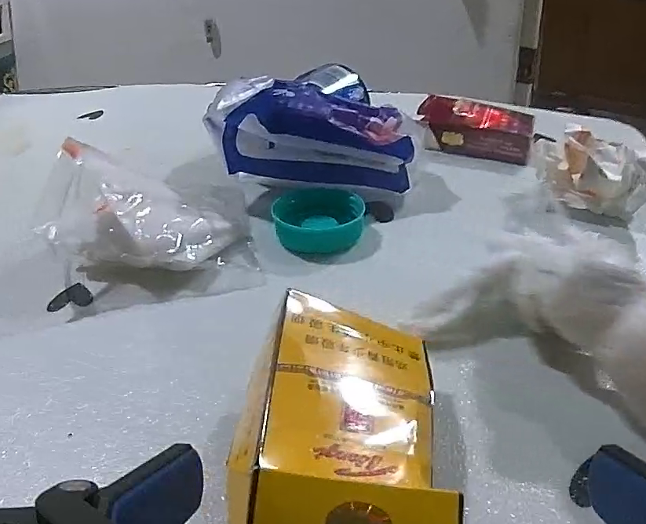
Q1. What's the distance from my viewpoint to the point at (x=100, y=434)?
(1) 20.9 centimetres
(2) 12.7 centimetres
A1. 1

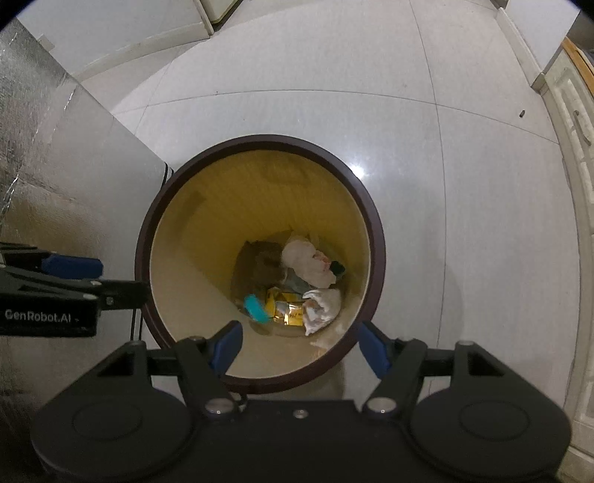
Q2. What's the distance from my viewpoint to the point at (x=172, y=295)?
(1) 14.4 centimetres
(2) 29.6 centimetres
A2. 2

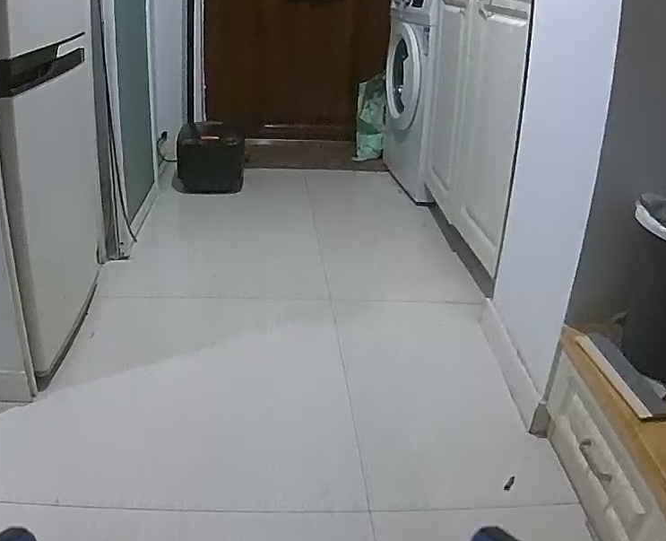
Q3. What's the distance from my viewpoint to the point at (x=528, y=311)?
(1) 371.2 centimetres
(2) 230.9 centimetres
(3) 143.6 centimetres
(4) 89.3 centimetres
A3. 3

